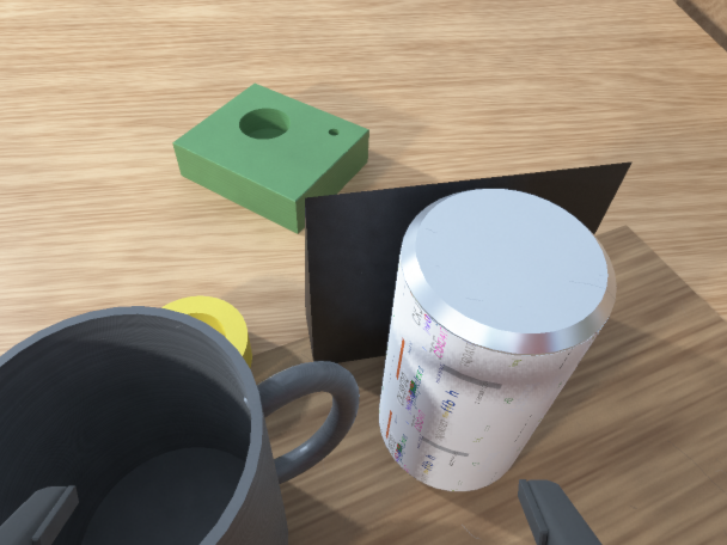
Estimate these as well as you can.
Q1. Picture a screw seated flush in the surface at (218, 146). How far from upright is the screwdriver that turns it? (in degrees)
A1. 0 deg.

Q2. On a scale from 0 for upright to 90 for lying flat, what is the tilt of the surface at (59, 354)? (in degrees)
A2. 0 deg.

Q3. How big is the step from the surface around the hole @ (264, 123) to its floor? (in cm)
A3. 1.7 cm.

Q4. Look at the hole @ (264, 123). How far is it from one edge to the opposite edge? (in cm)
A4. 3.3 cm.

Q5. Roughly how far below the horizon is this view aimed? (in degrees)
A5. 51 deg.

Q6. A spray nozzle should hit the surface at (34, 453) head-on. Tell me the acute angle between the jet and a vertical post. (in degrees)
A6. 90 deg.

